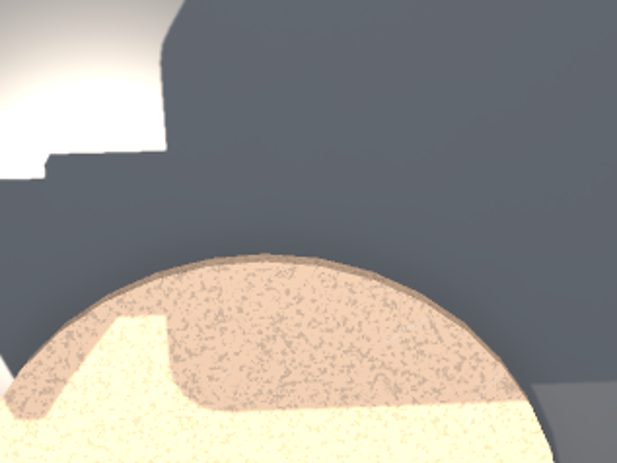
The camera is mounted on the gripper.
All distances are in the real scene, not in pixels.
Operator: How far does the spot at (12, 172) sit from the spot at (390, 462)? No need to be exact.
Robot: 0.08 m
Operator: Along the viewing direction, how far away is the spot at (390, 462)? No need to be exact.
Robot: 0.17 m
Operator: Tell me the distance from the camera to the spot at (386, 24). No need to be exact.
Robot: 0.15 m
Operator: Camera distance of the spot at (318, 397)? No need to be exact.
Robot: 0.16 m
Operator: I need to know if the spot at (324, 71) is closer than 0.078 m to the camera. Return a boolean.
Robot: false
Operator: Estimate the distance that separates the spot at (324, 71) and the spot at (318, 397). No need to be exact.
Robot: 0.05 m
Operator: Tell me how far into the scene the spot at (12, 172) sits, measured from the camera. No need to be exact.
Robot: 0.16 m
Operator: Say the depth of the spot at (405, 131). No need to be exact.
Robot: 0.15 m
